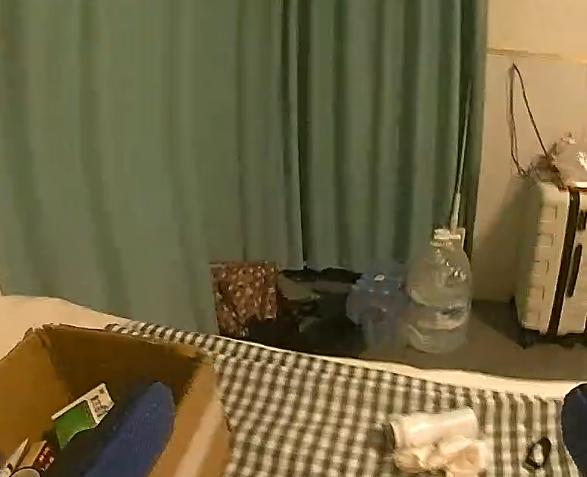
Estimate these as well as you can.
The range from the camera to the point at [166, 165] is 1.388 metres.
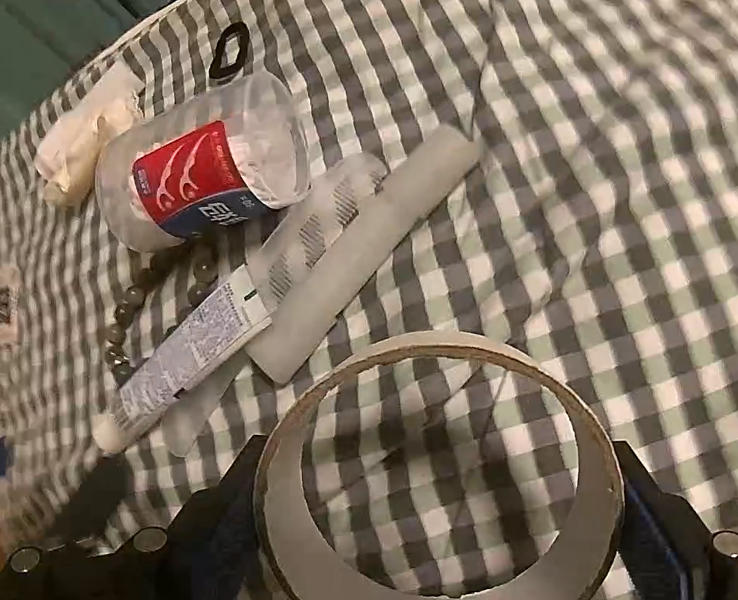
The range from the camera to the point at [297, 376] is 0.202 metres.
